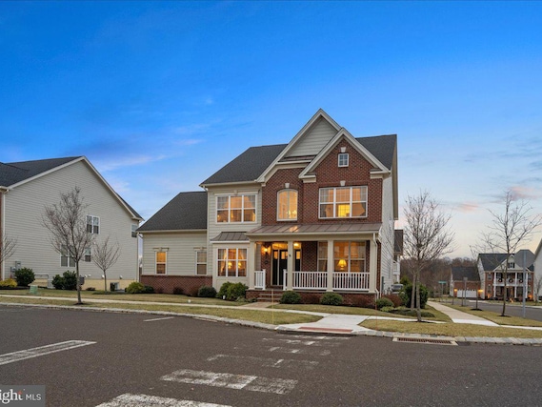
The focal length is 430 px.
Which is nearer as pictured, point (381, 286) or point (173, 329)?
point (173, 329)

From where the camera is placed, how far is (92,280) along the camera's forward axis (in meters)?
38.3

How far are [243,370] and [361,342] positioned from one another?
4.40 meters

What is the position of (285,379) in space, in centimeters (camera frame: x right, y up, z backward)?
(24, -287, -698)

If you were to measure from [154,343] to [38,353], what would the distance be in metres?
2.39

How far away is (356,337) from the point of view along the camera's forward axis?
38.7 feet

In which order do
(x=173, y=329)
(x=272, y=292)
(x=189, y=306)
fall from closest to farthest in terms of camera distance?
(x=173, y=329) < (x=189, y=306) < (x=272, y=292)

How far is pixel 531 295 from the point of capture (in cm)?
7279

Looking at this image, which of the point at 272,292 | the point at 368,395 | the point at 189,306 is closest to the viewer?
the point at 368,395

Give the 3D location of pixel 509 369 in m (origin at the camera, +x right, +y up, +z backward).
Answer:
(4.44, -3.09, -7.87)

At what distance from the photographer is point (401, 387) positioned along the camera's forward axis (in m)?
6.56

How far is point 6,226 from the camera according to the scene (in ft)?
102

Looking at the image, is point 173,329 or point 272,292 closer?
point 173,329

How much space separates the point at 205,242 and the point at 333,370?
22.8 metres

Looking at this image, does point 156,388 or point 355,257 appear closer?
point 156,388

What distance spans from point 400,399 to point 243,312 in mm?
11453

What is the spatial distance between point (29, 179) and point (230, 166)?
619 inches

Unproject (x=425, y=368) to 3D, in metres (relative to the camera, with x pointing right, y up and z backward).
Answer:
(2.85, -3.04, -7.84)

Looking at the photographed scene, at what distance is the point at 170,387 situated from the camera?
21.4ft

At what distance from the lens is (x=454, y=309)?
27.6m

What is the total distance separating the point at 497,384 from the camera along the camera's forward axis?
266 inches

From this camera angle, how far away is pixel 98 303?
20253 millimetres

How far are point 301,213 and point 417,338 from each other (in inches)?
550
